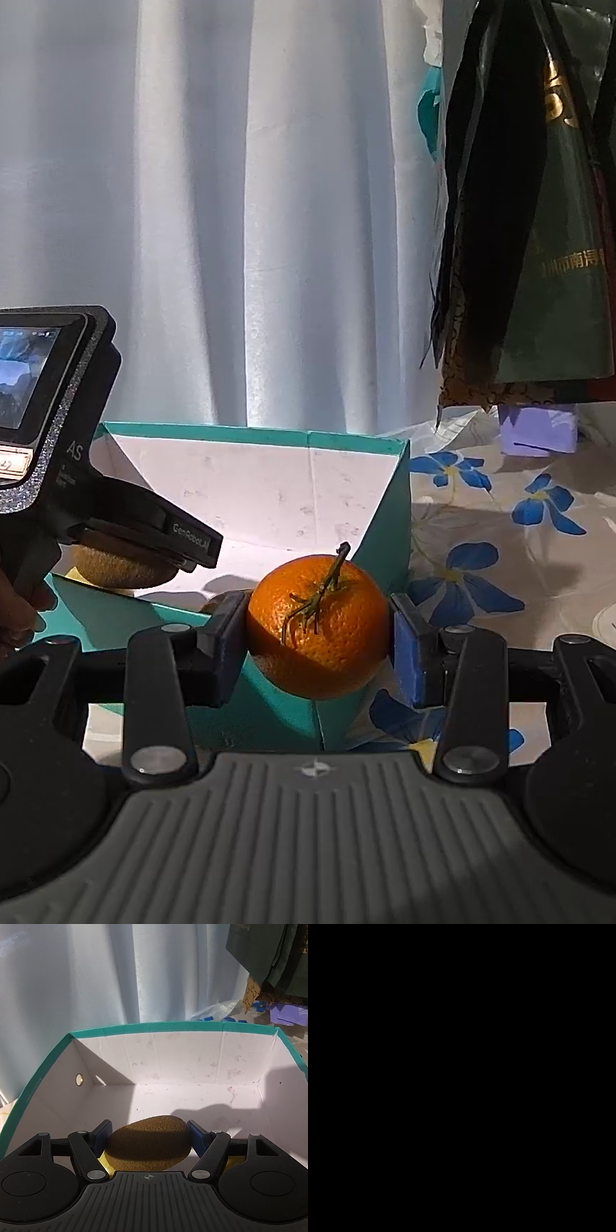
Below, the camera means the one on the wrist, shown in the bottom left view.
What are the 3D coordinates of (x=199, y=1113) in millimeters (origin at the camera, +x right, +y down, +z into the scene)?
(63, 49, 236)

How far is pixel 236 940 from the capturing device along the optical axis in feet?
0.75

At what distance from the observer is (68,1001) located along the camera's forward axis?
27.3 centimetres

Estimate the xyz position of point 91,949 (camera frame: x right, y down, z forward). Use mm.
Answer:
(-102, -219, 227)

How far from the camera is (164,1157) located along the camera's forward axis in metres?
0.11

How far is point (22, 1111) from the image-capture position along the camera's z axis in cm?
14.3

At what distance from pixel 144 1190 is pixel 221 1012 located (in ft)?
1.51

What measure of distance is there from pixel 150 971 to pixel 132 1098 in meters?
0.24

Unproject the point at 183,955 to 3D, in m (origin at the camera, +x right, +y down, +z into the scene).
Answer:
(0.062, -0.249, 0.294)

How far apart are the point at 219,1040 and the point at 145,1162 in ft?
0.56

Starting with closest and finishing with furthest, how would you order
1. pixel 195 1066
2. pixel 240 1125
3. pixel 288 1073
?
pixel 288 1073, pixel 240 1125, pixel 195 1066

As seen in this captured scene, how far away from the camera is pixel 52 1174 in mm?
55

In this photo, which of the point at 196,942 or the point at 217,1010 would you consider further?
the point at 217,1010

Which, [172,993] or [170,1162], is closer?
[170,1162]

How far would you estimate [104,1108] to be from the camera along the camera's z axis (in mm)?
260

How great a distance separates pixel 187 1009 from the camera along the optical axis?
1.317 ft

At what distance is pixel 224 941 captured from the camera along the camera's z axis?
0.971 feet

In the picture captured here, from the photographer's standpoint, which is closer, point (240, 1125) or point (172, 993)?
point (240, 1125)

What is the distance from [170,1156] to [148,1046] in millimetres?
153

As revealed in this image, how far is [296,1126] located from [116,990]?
0.35m

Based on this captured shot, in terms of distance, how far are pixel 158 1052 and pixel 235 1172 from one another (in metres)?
0.19

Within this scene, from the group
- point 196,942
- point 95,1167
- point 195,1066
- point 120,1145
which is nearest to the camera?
point 95,1167

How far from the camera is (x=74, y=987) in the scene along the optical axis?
263 mm
